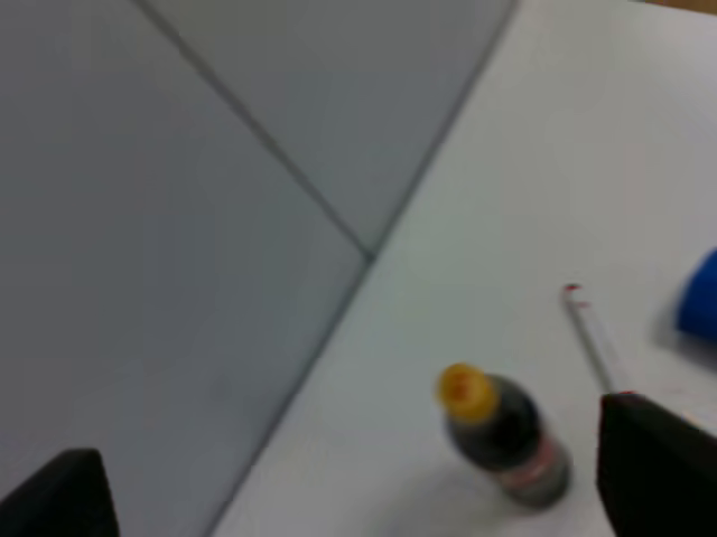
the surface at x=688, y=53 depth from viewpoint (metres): 0.678
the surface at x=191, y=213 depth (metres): 0.537
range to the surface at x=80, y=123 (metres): 0.456
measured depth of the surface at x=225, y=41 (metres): 0.522
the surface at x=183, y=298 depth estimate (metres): 0.550
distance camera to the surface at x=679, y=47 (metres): 0.685
